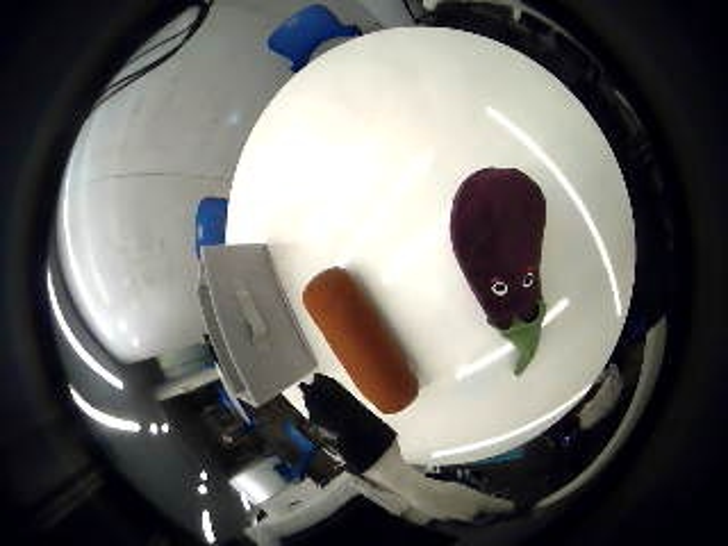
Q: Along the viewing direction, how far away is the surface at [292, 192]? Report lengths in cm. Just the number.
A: 33
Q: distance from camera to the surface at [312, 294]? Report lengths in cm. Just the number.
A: 22
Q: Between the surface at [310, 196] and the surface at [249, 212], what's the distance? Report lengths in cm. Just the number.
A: 30
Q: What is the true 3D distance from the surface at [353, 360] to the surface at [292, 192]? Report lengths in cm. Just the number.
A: 34
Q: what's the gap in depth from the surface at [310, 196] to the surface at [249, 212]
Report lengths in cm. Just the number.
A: 15
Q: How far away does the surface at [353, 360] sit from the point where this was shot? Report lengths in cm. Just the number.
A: 19
